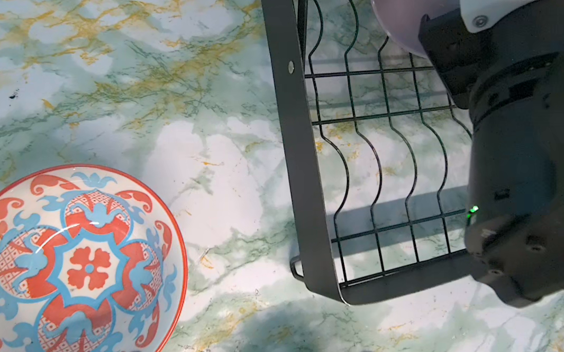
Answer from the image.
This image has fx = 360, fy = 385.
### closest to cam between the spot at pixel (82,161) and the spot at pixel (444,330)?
spot at pixel (82,161)

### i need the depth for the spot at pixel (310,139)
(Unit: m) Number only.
0.238

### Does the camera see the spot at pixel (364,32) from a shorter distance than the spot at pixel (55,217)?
no

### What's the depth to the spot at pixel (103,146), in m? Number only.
0.253

